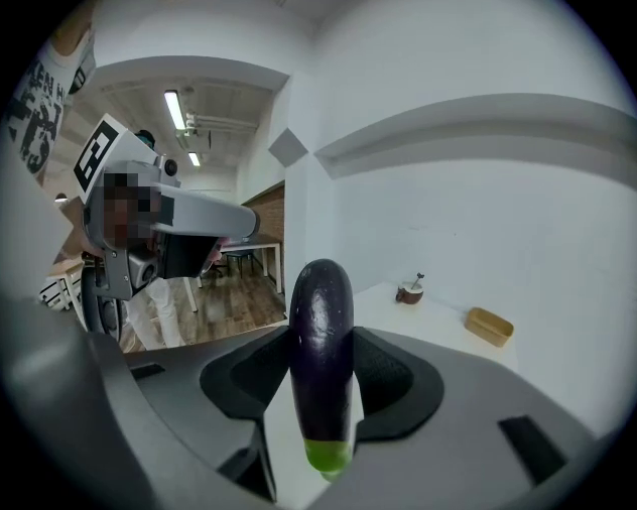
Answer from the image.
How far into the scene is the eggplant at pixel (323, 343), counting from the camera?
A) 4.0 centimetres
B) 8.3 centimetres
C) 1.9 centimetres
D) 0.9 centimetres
B)
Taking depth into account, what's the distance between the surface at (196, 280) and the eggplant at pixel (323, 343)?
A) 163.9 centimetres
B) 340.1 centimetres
B)
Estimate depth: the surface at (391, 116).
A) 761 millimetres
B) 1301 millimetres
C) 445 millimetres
C)
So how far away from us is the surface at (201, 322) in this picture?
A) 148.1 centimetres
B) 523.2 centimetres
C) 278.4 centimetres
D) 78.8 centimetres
A)
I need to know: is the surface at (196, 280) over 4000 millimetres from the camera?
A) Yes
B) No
B)
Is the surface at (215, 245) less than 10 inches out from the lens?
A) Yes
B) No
A)
